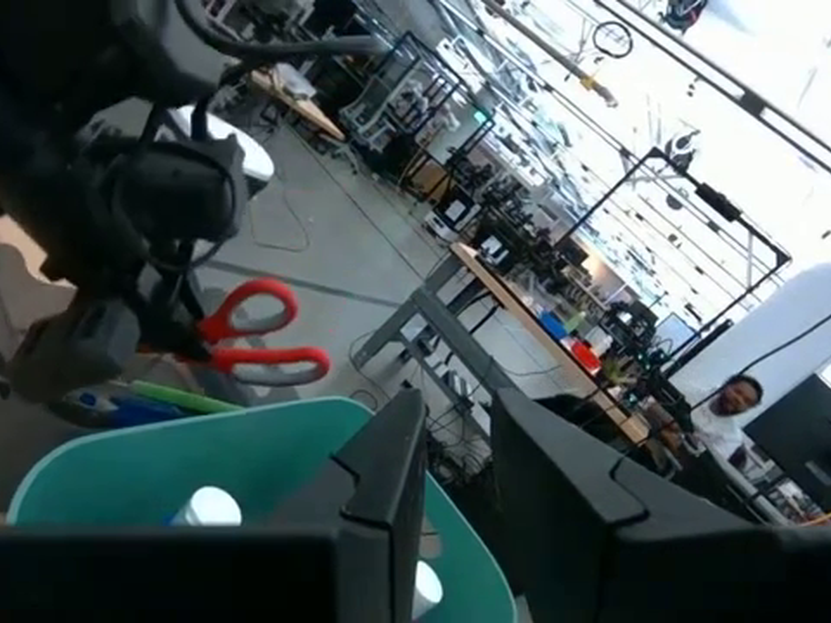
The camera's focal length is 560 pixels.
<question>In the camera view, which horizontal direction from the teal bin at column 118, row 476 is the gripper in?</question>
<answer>Right</answer>
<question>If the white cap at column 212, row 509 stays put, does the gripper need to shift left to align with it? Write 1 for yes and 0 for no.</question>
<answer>1</answer>
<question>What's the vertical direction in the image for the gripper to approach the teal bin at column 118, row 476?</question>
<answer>Down</answer>
